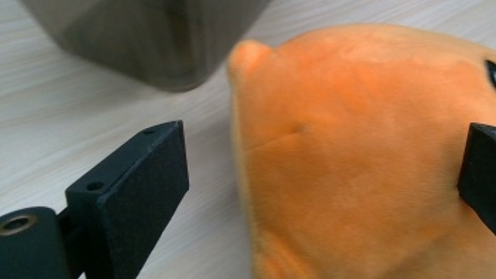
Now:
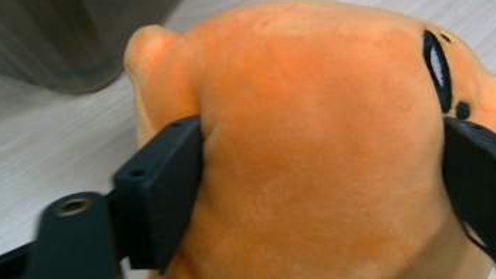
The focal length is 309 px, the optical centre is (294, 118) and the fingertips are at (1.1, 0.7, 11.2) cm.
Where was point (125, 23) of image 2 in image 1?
[212, 38]
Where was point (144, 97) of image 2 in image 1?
[241, 98]
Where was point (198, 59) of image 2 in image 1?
[291, 71]
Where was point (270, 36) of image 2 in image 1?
[355, 61]
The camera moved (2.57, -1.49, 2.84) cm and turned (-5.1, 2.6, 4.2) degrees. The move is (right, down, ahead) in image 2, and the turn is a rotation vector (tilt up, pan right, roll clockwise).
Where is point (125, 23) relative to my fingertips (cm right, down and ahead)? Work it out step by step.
Match in image 1: (212, 38)
Lens distortion: small
Without the rotation = (212, 38) rotated by (5.1, -2.6, -4.2) degrees = (187, 14)
Shift in x = 187 - 125 = 62 px
Pixels from centre = 187 - 294 = -107 px
Depth = (focal length * move right - pixels from centre * move ahead) / shift = (309 * 2.57 - (-107) * 2.84) / 62 = (794.13 - (-303.88)) / 62 = 1098.01 / 62 = 17.7 cm
Right of the camera = (x - centre x) * depth / focal length = (125 - 294) * 17.7 / 309 = -9.7 cm
Down from the camera = (y - centre y) * depth / focal length = (23 - 118) * 17.7 / 309 = -5.4 cm
From the fingertips = (right, down, depth) - fingertips = (-9.7, -5.4, 17.7) - (1.1, 0.7, 11.2) = (-10.8, -6.1, 6.5) cm
Would closing now pinch that exact spot? no
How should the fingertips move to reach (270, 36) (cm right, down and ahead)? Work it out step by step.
Match in image 1: (355, 61)
Lens distortion: small
Without the rotation = (355, 61) rotated by (5.1, -2.6, -4.2) degrees = (336, 29)
Shift in x = 336 - 270 = 66 px
Pixels from centre = 336 - 294 = 42 px
Depth = (focal length * move right - pixels from centre * move ahead) / shift = (309 * 2.57 - 42 * 2.84) / 66 = (794.13 - 119.28) / 66 = 674.85 / 66 = 10.2 cm
Right of the camera = (x - centre x) * depth / focal length = (270 - 294) * 10.2 / 309 = -0.8 cm
Down from the camera = (y - centre y) * depth / focal length = (36 - 118) * 10.2 / 309 = -2.7 cm
From the fingertips = (right, down, depth) - fingertips = (-0.8, -2.7, 10.2) - (1.1, 0.7, 11.2) = (-1.9, -3.4, -1.0) cm
Would closing now pinch that exact spot? no
